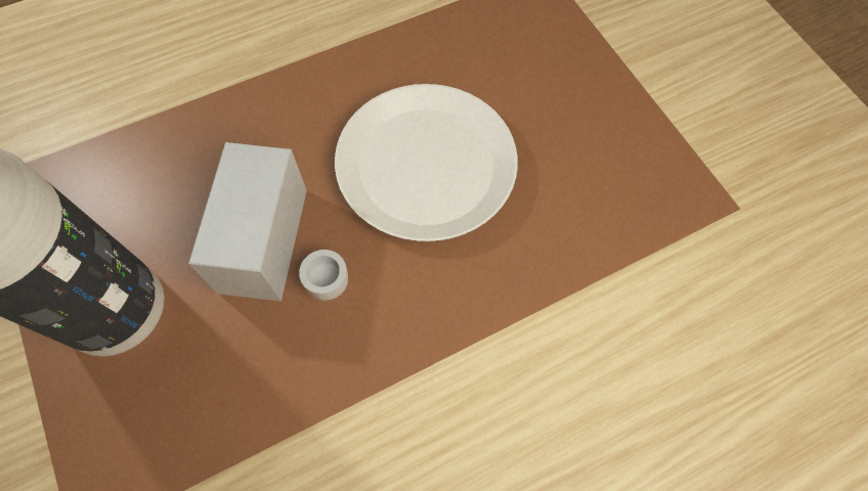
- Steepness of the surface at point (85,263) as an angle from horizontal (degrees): 90°
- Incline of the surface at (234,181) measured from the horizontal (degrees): 0°
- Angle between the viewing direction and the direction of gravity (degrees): 23°
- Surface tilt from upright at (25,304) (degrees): 0°
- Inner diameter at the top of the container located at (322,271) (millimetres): 23 millimeters
